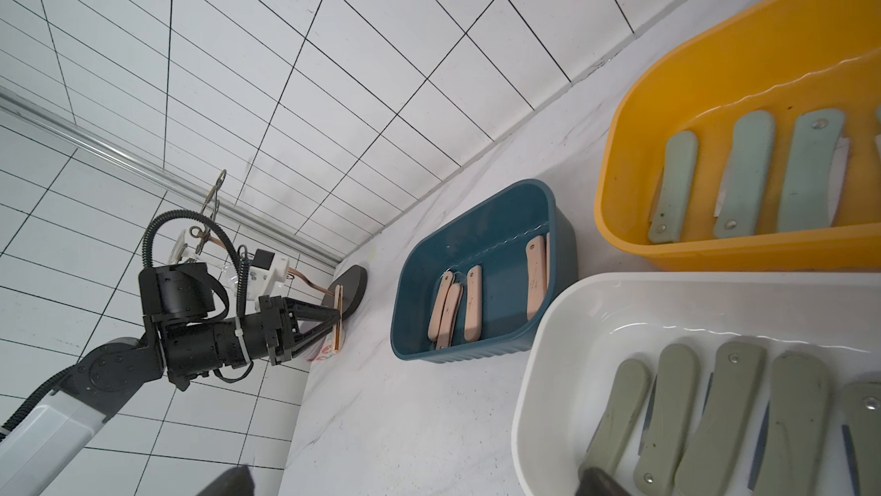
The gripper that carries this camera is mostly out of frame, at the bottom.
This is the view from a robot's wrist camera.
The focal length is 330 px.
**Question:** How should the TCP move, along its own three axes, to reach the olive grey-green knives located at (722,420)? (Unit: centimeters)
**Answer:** 19.1 centimeters to the right, 6.8 centimeters down, 9.0 centimeters forward

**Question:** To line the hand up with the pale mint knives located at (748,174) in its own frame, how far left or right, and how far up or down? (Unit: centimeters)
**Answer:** 23.7 centimeters to the right, 5.5 centimeters up

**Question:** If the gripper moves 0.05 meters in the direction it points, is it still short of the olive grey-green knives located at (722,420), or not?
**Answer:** yes

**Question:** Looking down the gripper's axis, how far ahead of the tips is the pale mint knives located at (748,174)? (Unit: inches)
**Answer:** about 7.3 inches

